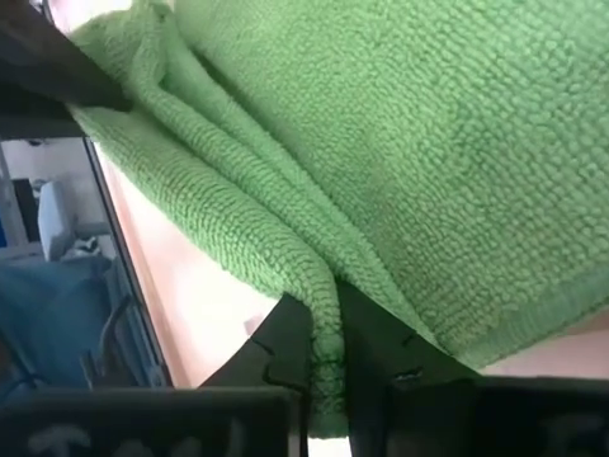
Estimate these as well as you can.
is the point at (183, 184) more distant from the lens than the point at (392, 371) Yes.
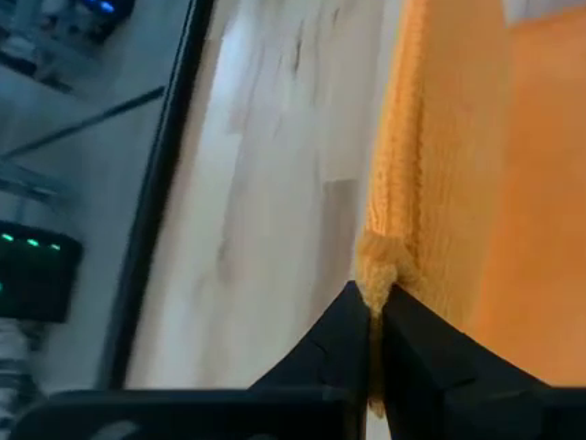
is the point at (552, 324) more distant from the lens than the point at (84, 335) No.
